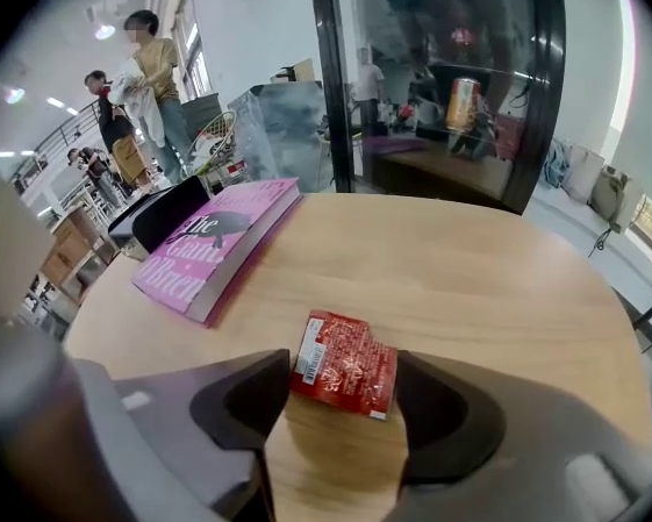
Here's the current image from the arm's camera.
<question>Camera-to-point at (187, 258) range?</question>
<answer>0.166m</answer>
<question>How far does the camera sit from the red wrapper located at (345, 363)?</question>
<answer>0.100m</answer>
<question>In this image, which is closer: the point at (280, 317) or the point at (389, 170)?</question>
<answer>the point at (280, 317)</answer>
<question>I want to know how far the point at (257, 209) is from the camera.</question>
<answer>0.210m</answer>
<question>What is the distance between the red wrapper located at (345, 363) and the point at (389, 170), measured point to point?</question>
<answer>0.394m</answer>
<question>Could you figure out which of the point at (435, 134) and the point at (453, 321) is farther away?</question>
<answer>the point at (435, 134)</answer>
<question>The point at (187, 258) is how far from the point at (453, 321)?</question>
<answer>0.257m</answer>
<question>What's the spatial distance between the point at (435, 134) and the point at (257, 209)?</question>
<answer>0.322m</answer>
